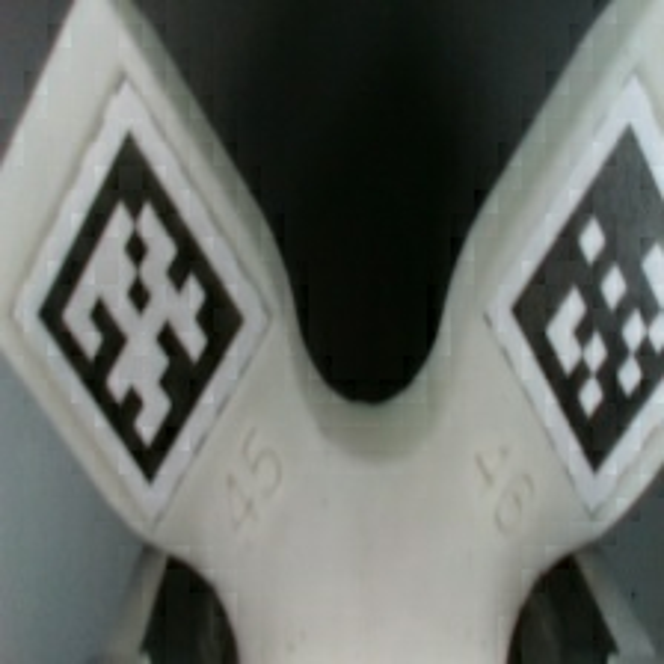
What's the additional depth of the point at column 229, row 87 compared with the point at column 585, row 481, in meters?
0.032
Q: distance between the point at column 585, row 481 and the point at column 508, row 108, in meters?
0.050
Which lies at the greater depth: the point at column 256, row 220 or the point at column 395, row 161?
point at column 395, row 161
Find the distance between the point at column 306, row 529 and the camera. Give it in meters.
0.067
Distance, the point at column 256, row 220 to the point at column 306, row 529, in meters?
0.026
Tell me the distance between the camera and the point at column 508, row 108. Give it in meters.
0.099
